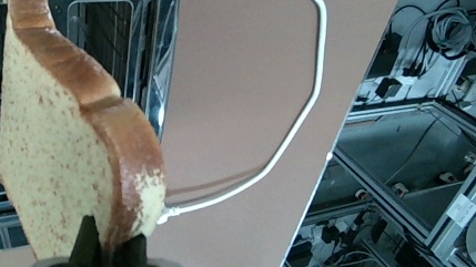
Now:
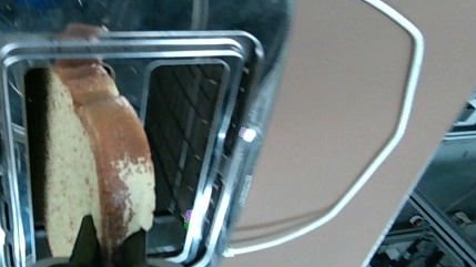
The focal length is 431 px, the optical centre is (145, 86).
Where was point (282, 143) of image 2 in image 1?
[214, 105]
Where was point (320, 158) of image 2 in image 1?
[249, 119]
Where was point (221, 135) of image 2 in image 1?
[136, 66]
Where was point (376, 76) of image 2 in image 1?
[290, 41]
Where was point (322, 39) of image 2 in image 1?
[239, 8]
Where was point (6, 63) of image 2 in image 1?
out of view
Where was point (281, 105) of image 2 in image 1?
[209, 70]
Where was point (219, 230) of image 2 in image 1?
hidden
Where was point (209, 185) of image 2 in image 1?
hidden
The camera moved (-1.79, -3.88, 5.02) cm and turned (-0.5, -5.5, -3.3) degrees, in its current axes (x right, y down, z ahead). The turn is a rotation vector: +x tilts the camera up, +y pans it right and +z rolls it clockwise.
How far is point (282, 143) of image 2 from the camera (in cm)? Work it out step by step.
Same point in image 1: (214, 105)
Lens distortion: small
Corrected for the turn = (214, 105) rotated by (0.5, 5.5, 3.3) degrees = (256, 107)
Disparity in y = 107 - 143 = -36 px
Pixels from centre = 107 - 86 = 21 px
Depth = (focal length × move down - pixels from centre × move ahead) / disparity = (431 × (-3.88) - 21 × 5.02) / (-36) = (-1672.28 - 105.42) / (-36) = -1777.7 / (-36) = 49.4 cm
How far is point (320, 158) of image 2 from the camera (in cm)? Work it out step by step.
Same point in image 1: (249, 119)
Lens distortion: small
Corrected for the turn = (249, 119) rotated by (0.5, 5.5, 3.3) degrees = (292, 123)
Disparity in y = 123 - 158 = -35 px
Pixels from centre = 123 - 86 = 37 px
Depth = (focal length × move down - pixels from centre × move ahead) / disparity = (431 × (-3.88) - 37 × 5.02) / (-35) = (-1672.28 - 185.74) / (-35) = -1858.02 / (-35) = 53.1 cm
